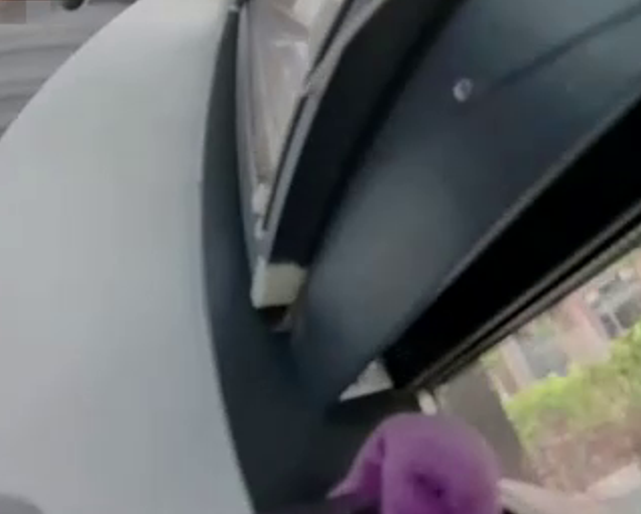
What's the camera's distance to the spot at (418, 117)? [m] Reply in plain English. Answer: The range from the camera to the spot at (418, 117) is 0.082 m.
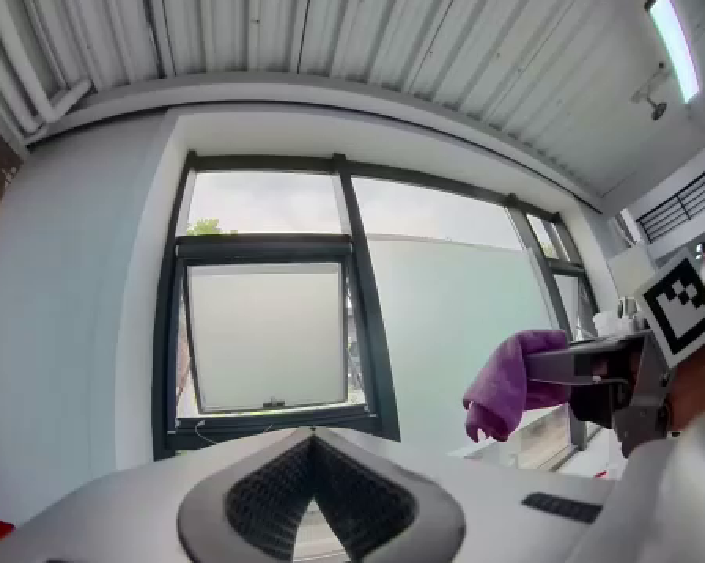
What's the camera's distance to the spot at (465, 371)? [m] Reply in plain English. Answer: The range from the camera to the spot at (465, 371) is 1.213 m.
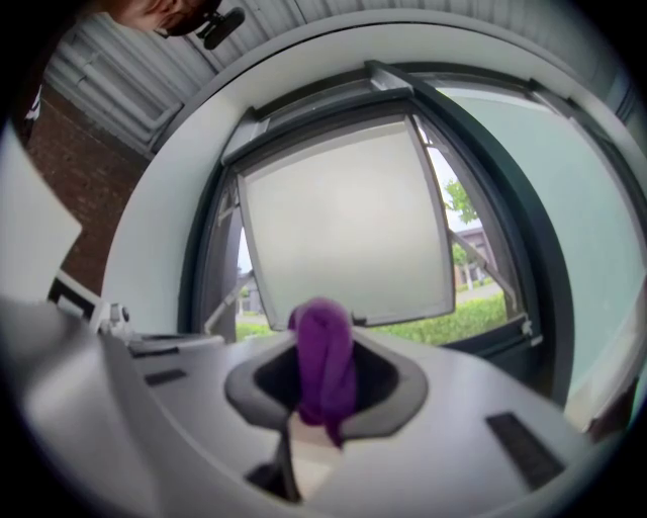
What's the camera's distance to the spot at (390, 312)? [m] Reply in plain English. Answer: The range from the camera to the spot at (390, 312) is 0.519 m.
